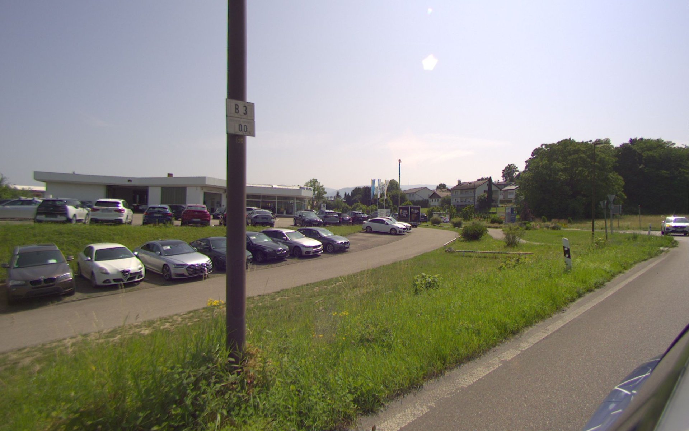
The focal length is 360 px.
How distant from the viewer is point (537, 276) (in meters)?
8.05

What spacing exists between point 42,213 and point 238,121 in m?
22.3

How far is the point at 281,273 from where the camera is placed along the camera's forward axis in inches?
656

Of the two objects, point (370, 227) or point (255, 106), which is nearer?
point (255, 106)

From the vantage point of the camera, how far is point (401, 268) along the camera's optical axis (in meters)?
16.7

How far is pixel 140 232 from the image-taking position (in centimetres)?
2065

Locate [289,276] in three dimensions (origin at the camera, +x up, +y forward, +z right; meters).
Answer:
(-2.79, 15.98, -2.27)

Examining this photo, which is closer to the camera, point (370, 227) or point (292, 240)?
point (292, 240)

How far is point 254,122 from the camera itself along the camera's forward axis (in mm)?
2745

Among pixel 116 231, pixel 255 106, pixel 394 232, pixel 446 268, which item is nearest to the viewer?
pixel 255 106

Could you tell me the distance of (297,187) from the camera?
69.0 meters

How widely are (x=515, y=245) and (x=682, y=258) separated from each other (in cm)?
977

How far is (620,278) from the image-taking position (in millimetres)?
8727

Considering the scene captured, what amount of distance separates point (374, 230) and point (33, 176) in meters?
47.8

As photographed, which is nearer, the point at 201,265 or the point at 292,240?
the point at 201,265

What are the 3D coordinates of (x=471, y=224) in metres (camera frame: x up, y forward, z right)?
(-1.03, 28.60, 10.56)

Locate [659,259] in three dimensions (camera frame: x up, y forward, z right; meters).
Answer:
(-1.66, 12.69, 11.39)

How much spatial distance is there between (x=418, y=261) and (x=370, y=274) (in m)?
4.25

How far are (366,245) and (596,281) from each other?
753 inches

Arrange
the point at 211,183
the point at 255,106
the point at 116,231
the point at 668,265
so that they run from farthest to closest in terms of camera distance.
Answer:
the point at 211,183 > the point at 116,231 > the point at 668,265 > the point at 255,106

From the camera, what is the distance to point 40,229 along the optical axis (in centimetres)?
1787

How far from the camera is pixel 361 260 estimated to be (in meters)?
19.9

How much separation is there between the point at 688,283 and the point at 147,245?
64.1 ft
